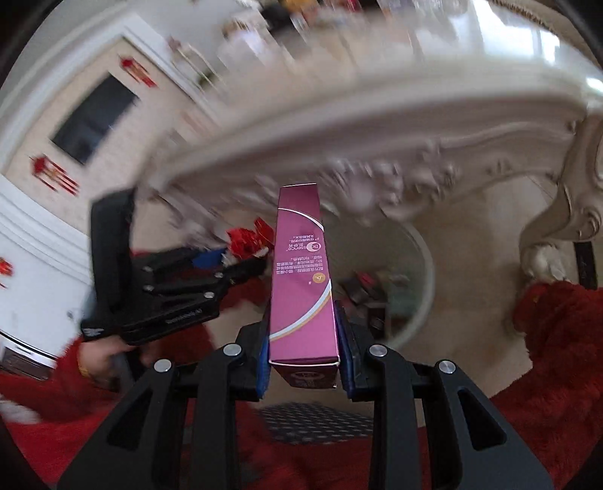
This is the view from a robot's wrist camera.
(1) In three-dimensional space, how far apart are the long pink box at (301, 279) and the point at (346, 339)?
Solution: Roughly 3.4 centimetres
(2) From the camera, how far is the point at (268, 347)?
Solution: Roughly 8.5 centimetres
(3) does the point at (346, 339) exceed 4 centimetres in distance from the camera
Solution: Yes
